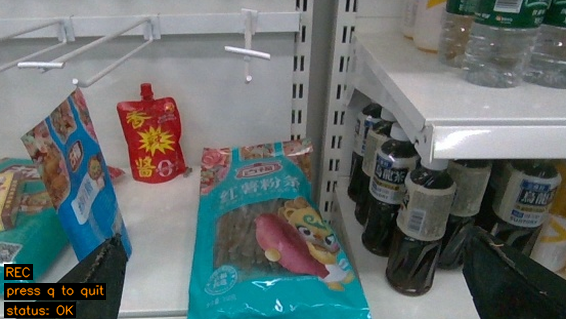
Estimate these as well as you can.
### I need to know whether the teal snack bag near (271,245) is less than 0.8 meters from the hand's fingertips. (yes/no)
yes

